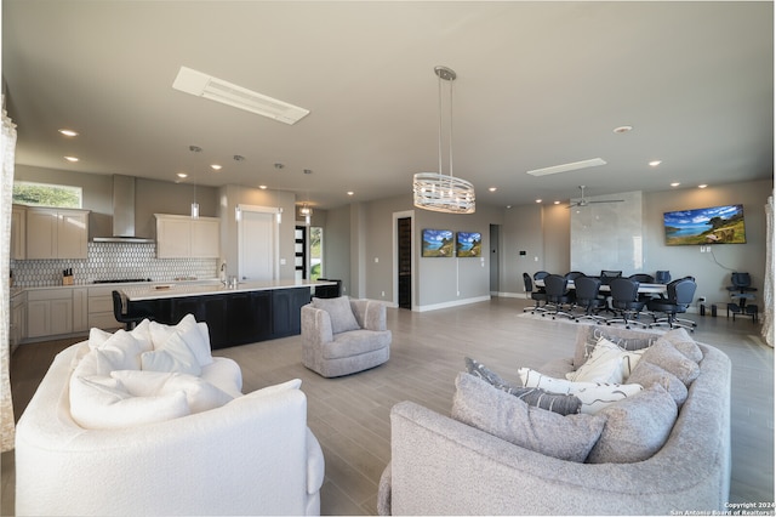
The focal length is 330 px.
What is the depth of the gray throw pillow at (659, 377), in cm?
155.9
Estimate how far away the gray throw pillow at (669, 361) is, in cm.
175.6
